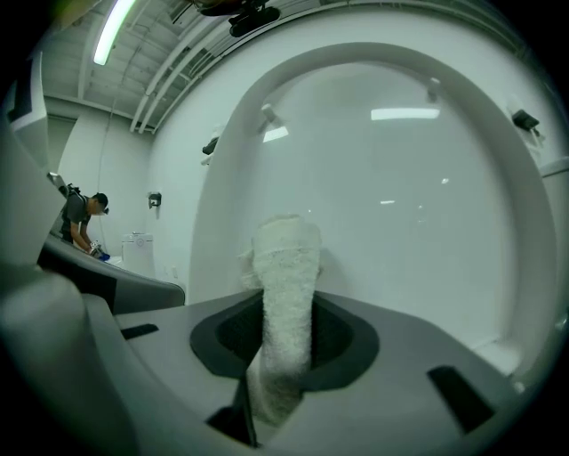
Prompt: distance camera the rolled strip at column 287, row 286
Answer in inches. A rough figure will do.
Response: 3 in

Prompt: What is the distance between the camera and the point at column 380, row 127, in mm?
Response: 113 mm

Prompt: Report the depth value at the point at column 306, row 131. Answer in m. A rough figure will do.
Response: 0.15 m

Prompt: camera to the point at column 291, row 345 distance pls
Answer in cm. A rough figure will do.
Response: 7 cm

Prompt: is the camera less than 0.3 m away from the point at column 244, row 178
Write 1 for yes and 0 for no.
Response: 1

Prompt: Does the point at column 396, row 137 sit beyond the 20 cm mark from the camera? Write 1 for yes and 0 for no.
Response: 0

